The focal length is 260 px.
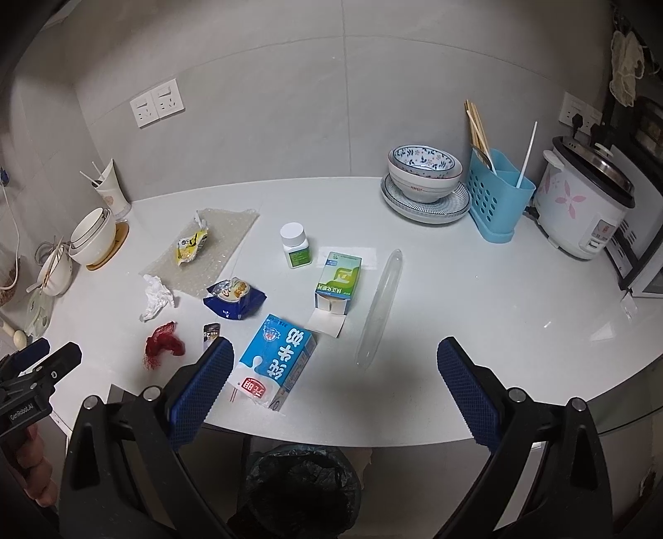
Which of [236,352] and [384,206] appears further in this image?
[384,206]

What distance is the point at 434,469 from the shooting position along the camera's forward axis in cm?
75.1

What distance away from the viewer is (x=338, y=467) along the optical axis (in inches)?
18.03

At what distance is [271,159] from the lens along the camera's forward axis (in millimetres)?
547

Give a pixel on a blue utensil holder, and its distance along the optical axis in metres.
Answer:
[497,199], 0.373 metres

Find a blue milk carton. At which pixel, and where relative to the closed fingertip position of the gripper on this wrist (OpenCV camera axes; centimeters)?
(278, 361), offset (-6.9, 6.9, 14.8)

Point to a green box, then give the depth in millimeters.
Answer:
(340, 280), 337 millimeters

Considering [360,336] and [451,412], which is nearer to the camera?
[451,412]

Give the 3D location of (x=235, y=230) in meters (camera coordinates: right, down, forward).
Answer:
(-0.200, -0.078, 0.472)

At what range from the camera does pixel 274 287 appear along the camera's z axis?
15.46 inches

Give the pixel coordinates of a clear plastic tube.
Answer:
(379,303)

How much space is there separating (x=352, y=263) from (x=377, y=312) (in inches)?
3.09

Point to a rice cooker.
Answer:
(584, 203)

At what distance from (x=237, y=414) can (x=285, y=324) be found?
0.138 metres

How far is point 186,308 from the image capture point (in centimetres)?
37.5

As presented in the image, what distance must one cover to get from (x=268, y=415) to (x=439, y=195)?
0.453 m

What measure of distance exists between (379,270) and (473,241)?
20.0 centimetres

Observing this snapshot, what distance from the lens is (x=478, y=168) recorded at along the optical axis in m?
0.412

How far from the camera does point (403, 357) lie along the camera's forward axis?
0.311m

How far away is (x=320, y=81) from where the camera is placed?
39.9 centimetres

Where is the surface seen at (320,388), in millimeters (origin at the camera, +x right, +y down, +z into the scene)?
(-20, 147, 292)

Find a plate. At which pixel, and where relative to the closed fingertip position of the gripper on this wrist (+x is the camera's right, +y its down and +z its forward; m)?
(429, 213), offset (0.162, -0.136, 0.293)

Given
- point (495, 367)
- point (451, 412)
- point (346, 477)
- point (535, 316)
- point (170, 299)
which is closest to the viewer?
point (451, 412)
